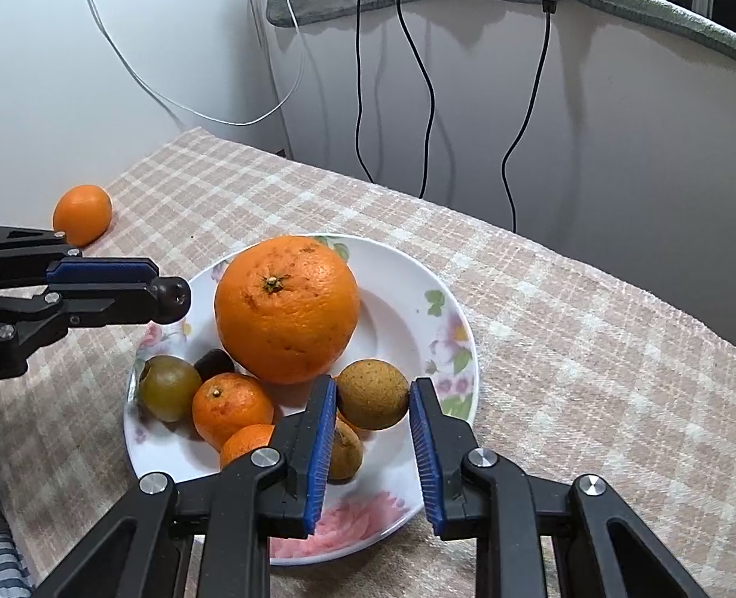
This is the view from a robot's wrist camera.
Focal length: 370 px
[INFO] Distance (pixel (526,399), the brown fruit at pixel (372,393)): 0.10 m
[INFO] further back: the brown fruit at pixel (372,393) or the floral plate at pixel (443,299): The floral plate
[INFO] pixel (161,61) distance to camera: 0.38 m
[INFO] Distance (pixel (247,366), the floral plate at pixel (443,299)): 0.10 m
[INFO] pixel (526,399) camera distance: 0.17 m
